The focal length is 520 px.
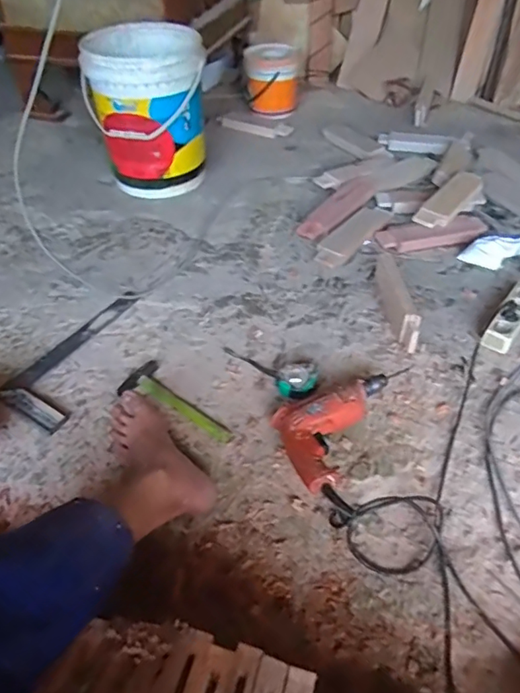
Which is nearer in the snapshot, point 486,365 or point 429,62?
point 486,365

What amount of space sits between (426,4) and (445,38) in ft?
0.504

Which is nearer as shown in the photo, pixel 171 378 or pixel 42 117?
pixel 171 378

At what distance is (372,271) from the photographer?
3.974 feet

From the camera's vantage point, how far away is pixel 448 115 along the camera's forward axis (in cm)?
184.6

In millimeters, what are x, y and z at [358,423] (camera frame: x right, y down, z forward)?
(171, 134, 900)

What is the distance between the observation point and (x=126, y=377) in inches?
38.76

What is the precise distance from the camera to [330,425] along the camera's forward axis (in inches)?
33.22

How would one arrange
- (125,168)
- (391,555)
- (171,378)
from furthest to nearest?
(125,168) → (171,378) → (391,555)

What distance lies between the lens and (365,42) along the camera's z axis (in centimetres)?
203.6

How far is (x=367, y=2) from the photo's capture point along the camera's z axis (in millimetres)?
2013

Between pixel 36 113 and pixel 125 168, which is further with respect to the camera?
pixel 36 113

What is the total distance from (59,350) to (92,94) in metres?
0.723

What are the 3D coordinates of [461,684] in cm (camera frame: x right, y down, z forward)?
(24.7, 41.4, 63.8)

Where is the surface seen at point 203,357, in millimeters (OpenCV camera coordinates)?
(-111, 22, 1015)

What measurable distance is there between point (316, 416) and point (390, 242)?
606 millimetres

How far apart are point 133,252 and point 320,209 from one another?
1.649 ft

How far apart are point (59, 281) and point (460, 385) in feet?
2.899

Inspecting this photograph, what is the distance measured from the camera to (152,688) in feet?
1.714

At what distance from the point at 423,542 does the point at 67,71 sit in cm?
185.0

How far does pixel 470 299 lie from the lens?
3.687ft

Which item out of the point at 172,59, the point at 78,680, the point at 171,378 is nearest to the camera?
the point at 78,680

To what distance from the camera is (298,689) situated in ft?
1.706
